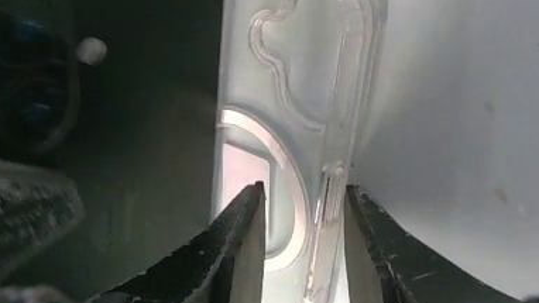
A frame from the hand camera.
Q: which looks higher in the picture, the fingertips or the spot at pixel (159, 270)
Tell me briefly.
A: In the picture, the fingertips appear higher than the spot at pixel (159, 270).
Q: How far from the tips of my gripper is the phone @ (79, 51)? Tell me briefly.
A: About 6.7 cm straight-line.
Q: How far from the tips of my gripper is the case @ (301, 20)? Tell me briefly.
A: About 4.7 cm straight-line.
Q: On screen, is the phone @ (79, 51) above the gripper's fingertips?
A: Yes.
